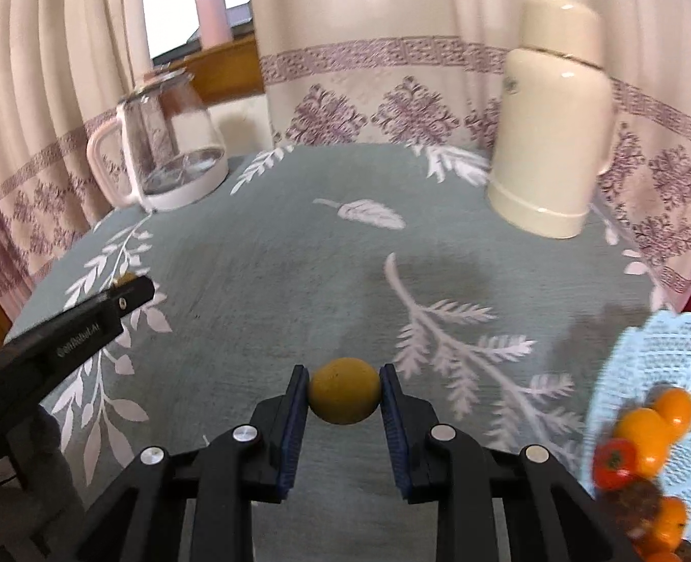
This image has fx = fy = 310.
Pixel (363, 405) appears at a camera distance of 10.6 cm.
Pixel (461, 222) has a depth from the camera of 29.3 cm.
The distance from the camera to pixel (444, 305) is 21.6 cm.
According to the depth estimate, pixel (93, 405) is 17.2 cm from the camera.
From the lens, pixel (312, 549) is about 11.0 cm away.
